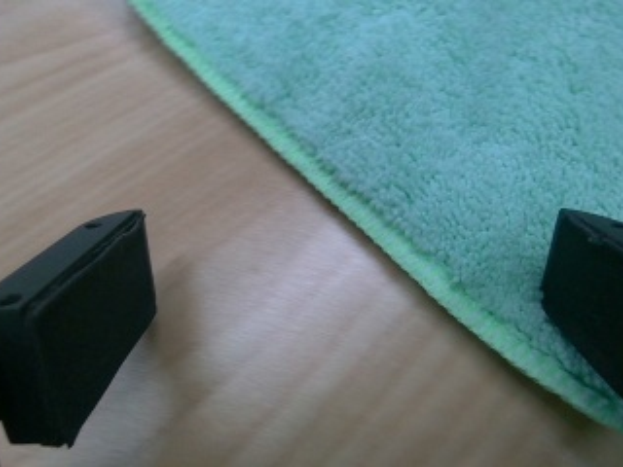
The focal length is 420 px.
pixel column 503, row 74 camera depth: 11 cm.
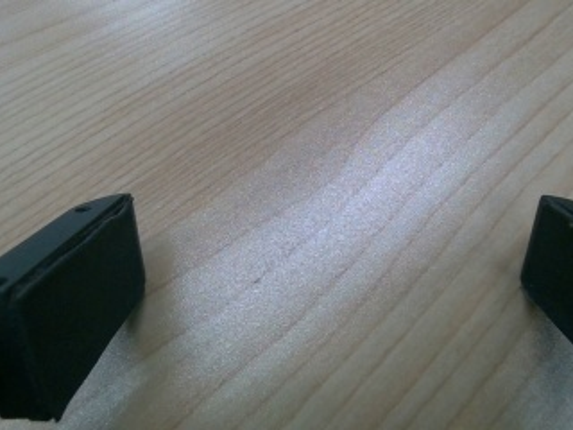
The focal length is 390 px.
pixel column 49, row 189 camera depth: 11 cm.
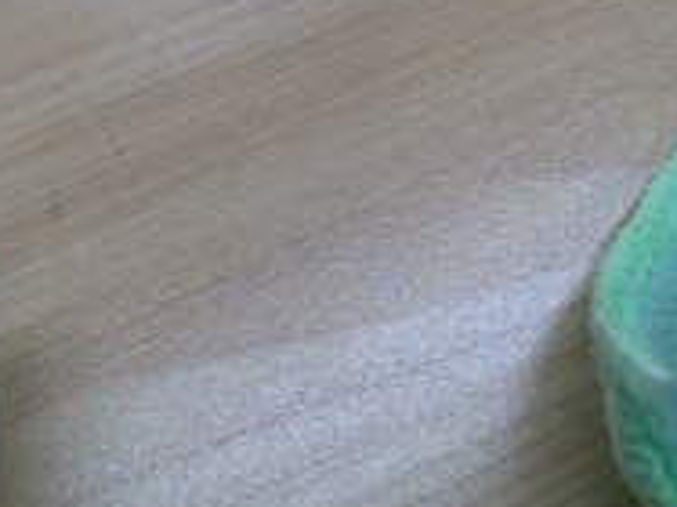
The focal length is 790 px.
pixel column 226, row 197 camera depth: 11 cm.
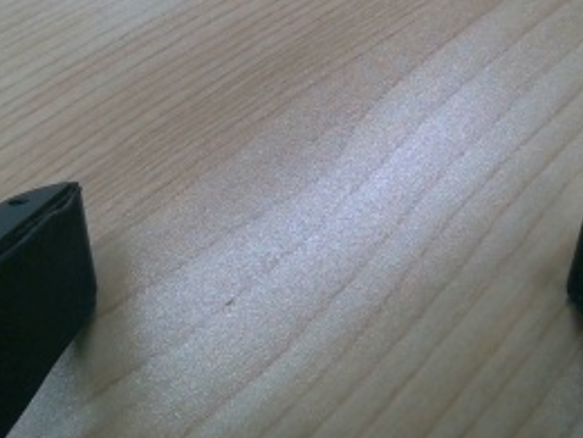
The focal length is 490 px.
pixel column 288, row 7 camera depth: 12 cm.
